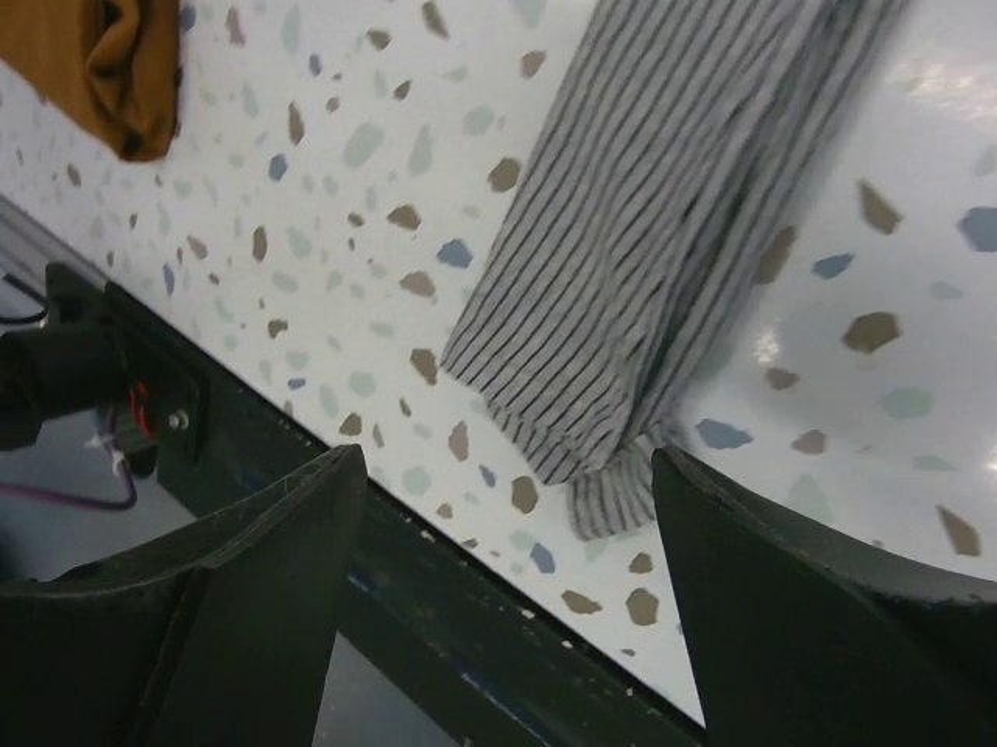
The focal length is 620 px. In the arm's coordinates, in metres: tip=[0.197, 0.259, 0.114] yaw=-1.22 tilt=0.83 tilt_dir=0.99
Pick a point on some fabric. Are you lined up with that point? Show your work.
Fabric: at (697, 108)
Spot straight below the gripper: (634, 387)
Error right in the picture ≈ 0.011 m
Error up in the picture ≈ 0.092 m
Picture right, in the arm's axes = (cos(yaw), sin(yaw)) = (cos(-1.22), sin(-1.22)) = (0.344, -0.939)
Picture up, in the arm's axes = (-sin(yaw), cos(yaw)) = (0.939, 0.344)
Move = error right * picture right + error up * picture up = 0.011 * (0.344, -0.939) + 0.092 * (0.939, 0.344) = (0.090, 0.021) m
New position = tip + move = (0.197, 0.259) + (0.090, 0.021) = (0.287, 0.280) m
Distance to move = sqrt(0.090^2 + 0.021^2) = 0.092 m
Lined up (within 0.02 m)? 0.092 >= 0.02, so no
